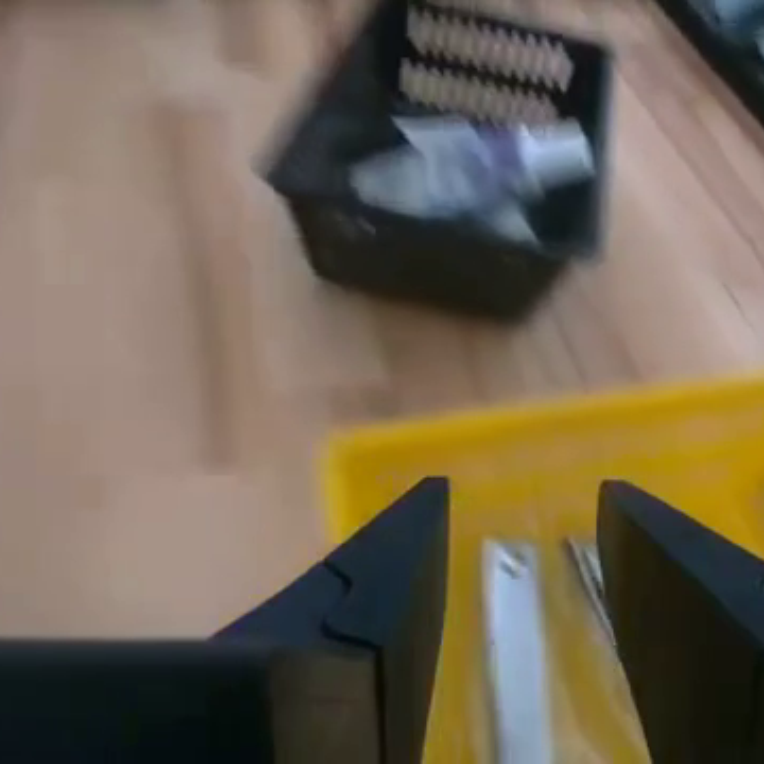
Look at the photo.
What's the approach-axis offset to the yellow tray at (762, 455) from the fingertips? approximately 4.1 inches
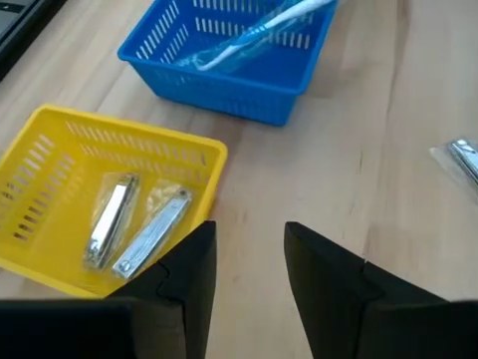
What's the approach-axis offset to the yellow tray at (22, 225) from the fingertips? approximately 4.6 inches
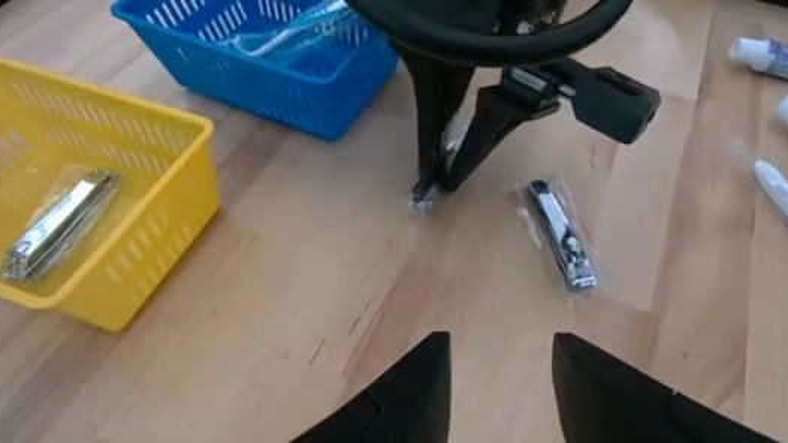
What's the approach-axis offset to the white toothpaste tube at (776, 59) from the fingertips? approximately 11.8 inches
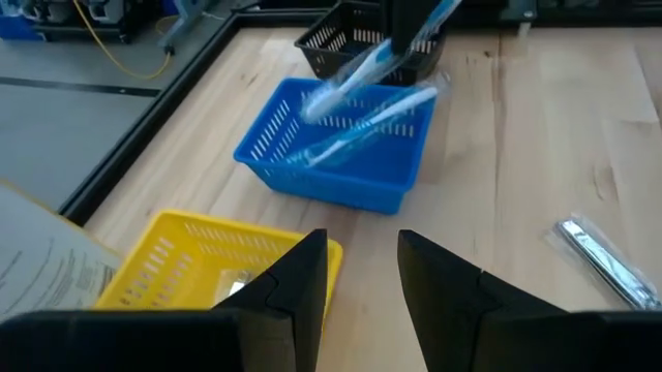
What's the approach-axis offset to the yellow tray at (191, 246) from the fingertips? approximately 5.9 inches
